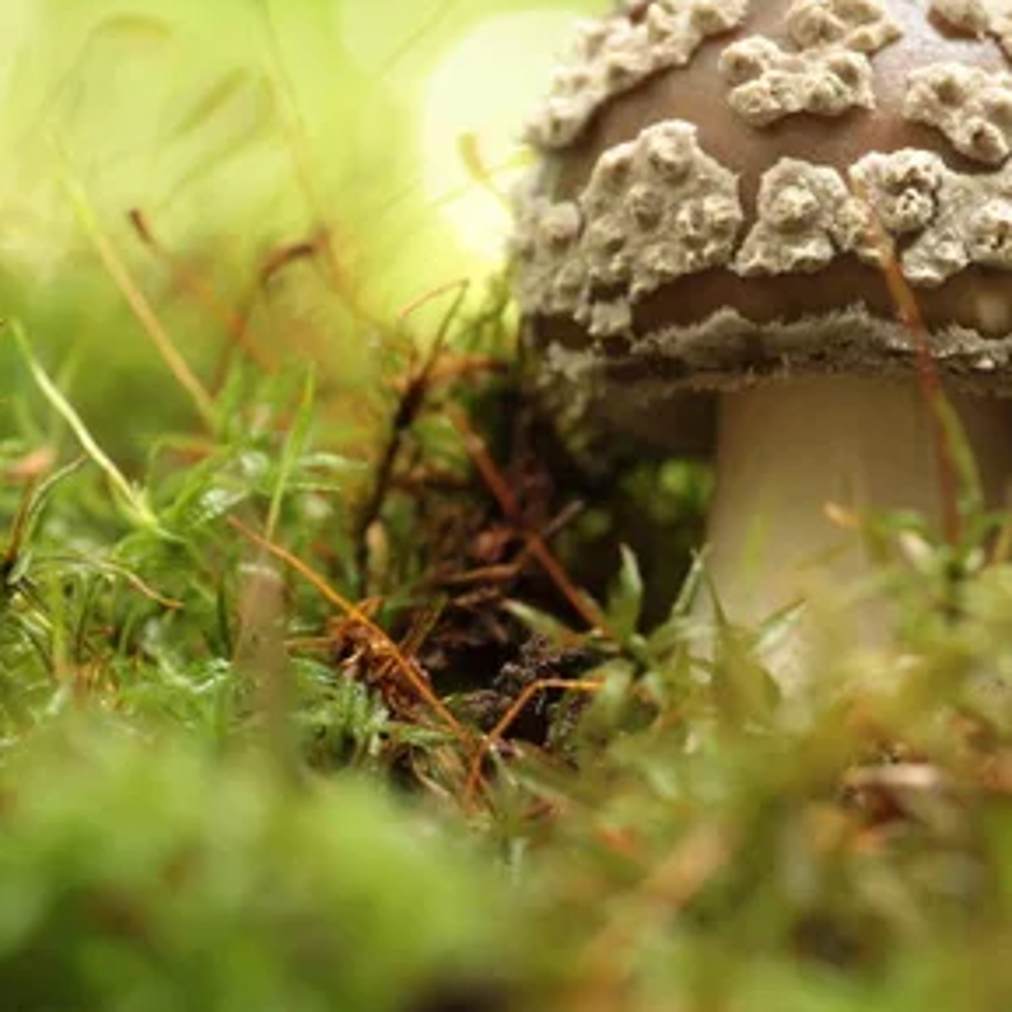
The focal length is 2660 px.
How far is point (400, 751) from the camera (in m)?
0.20
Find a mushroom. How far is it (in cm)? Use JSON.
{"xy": [842, 211], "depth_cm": 20.3}
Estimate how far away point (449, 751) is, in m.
0.20
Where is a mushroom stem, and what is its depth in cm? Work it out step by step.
Location: (845, 474)
Opposite edges: (712, 579), (992, 397)
Size in the image = √((992 − 712)² + (579 − 397)²) = 334 px
Physical size ≈ 2.8 cm
Depth = focal length × physical size / size in the image = 2660 × 2.8 / 334 = 22.3 cm
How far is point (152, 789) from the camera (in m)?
0.15
